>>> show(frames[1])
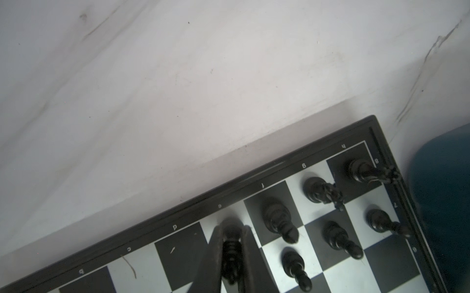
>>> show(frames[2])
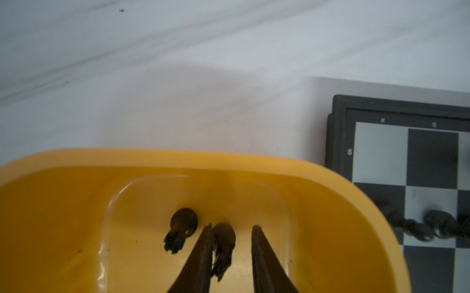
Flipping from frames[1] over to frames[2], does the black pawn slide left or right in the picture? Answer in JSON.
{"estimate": "left"}

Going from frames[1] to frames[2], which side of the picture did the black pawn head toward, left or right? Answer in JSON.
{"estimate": "left"}

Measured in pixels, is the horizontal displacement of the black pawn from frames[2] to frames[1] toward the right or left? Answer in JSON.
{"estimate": "right"}

